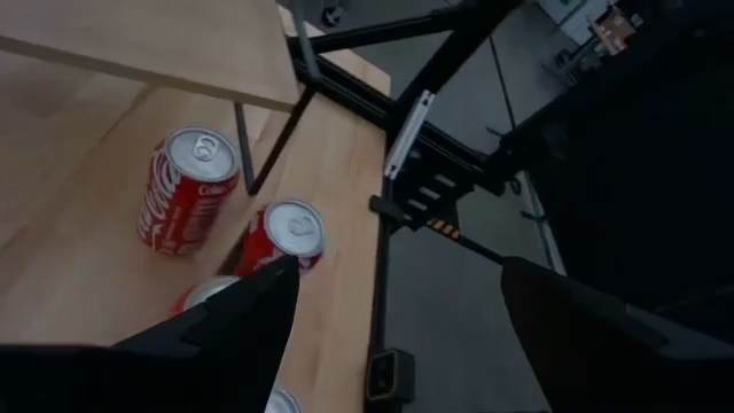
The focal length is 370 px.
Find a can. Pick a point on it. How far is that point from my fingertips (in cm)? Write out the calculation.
Where the fingertips would meet: at (403, 275), depth ≈ 11.0 cm
Can: at (195, 164), depth ≈ 27.6 cm
Forward = object depth − fingertip depth = 27.6 − 11.0 = 16.6 cm
Right of the fingertips ≈ -14.0 cm
Down from the fingertips ≈ -5.3 cm
Total distance = √(forward² + right² + down²) = √(16.6² + (-14.0)² + (-5.3)²) = 22.4 cm
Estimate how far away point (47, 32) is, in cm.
23.8
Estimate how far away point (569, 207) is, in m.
2.652
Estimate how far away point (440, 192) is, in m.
0.753
